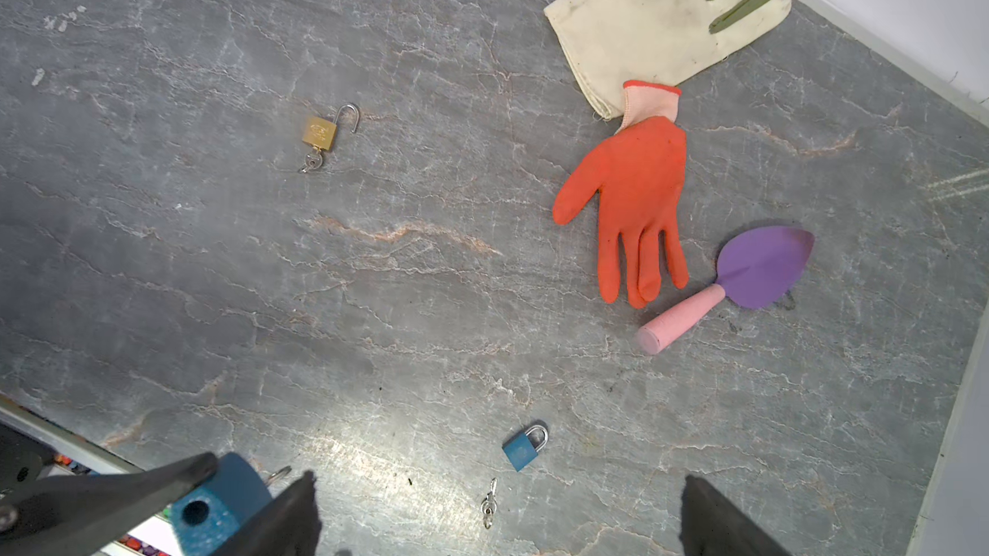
Is it the purple trowel or the orange glove that is farther from the gripper's fingertips? The purple trowel.
so is the brass padlock at (324, 132) within 20 centimetres of the fingertips in a straight line or what? Yes or no? No.
which way does the loose key need to move to get to the brass padlock at (324, 132)? left or right? Left.
Up or down: where is the smaller blue padlock at (524, 447) in the image relative to the brass padlock at (324, 132)? Down.
For the smaller blue padlock at (524, 447) to end up at the purple trowel, does it shift right or left? Right.
Would the fingertips overshoot the level of the smaller blue padlock at (524, 447) were the gripper moved 40 centimetres forward along its axis? Yes or no? Yes.
To move away from the loose key, should the gripper go up or down in the image? Up.
Quick check: if the gripper pushes 30 centimetres straight ahead, do the fingertips go beyond the loose key? Yes or no? Yes.
